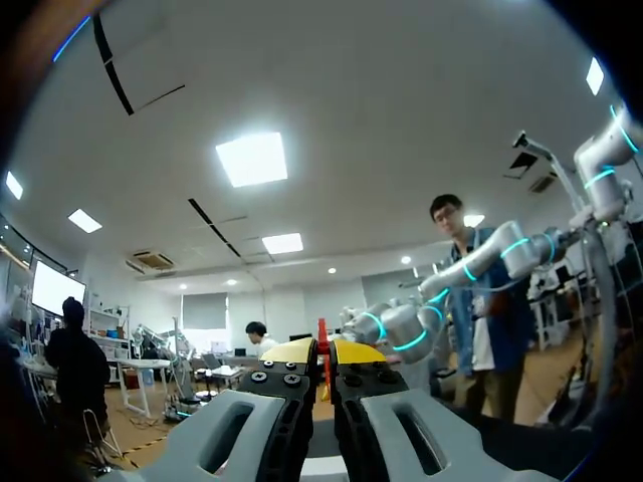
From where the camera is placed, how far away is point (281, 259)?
3959 millimetres

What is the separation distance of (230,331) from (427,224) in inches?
204.60

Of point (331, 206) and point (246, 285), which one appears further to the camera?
point (246, 285)

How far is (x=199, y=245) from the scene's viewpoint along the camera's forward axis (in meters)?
2.985

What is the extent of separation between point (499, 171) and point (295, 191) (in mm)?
2961

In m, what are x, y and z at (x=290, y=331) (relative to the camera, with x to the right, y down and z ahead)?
(-0.852, 2.020, 4.790)

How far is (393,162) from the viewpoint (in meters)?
2.060

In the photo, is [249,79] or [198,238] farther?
[198,238]

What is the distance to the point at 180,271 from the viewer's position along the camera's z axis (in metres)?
3.741

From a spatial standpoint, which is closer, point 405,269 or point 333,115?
point 333,115

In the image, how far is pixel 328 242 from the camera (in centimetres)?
365.3

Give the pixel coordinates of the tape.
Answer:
(323, 338)

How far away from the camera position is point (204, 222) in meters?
2.481

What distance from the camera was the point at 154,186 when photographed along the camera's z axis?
1652 millimetres

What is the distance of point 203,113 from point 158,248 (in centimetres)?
264.9

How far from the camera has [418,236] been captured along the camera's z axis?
13.317 feet

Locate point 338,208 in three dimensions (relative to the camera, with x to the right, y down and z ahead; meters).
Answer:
(0.153, -0.515, 2.742)

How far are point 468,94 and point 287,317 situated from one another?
5.300 meters
